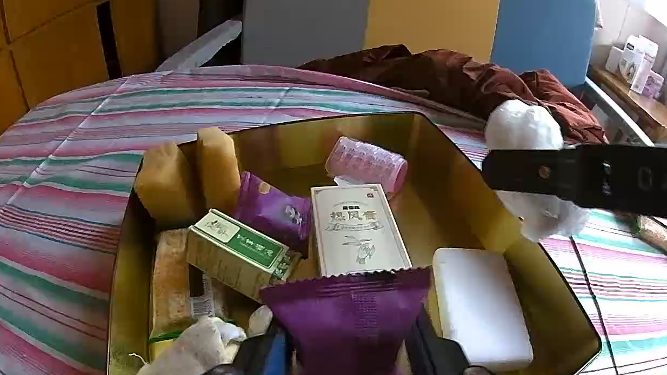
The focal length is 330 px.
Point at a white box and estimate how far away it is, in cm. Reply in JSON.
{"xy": [357, 236], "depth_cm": 20.0}
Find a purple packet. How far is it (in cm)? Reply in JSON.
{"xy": [348, 323], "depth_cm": 9.2}
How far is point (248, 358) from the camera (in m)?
0.085
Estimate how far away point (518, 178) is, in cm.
12.7
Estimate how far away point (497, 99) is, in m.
0.391
